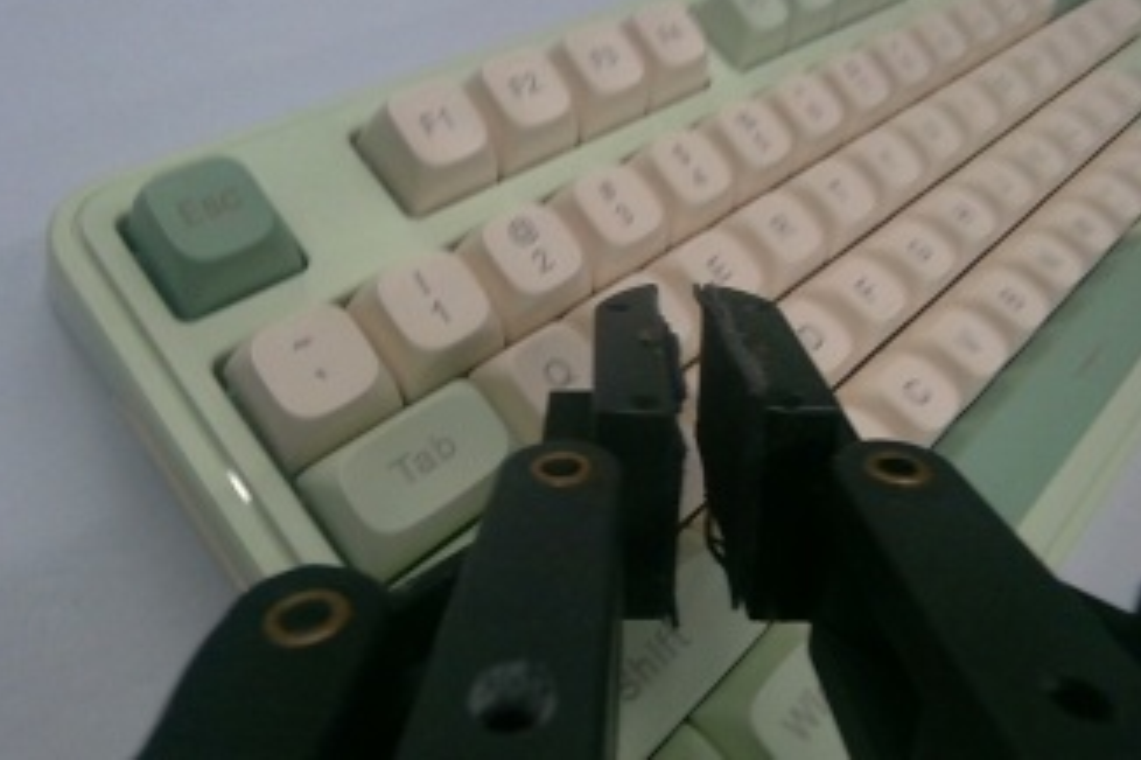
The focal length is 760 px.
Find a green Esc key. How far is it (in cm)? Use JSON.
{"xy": [208, 232], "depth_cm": 10.3}
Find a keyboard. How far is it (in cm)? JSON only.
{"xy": [953, 131], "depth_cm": 17.4}
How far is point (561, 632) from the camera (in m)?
0.053
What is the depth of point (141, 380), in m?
0.102
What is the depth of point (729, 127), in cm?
14.6
